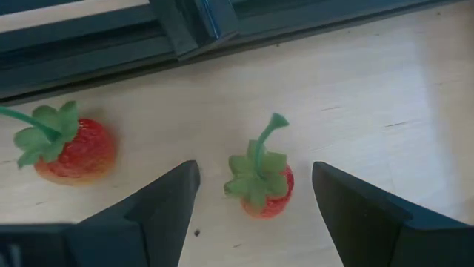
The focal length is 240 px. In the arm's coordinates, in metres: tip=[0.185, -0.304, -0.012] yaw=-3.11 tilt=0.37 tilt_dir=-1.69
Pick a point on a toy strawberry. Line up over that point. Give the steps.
Toy strawberry: pixel (81, 144)
Going straight down, the gripper lands at: (260, 174)
Gap right in the image ≈ -0.070 m
Gap up in the image ≈ 0.014 m
Image right, in the arm's axes = (cos(yaw), sin(yaw)) = (cos(-3.11), sin(-3.11)) = (-1.000, -0.032)
Image up, in the arm's axes = (-sin(yaw), cos(yaw)) = (0.032, -1.000)
Move = gap right × image right + gap up × image up = -0.070 × (-1.000, -0.032) + 0.014 × (0.032, -1.000) = (0.070, -0.012) m
Target = tip + move = (0.185, -0.304) + (0.070, -0.012) = (0.255, -0.316) m
Distance to move = √(0.070² + (-0.012)²) = 0.071 m
Lined up already (within 0.02 m)? 0.071 ≥ 0.02, so no
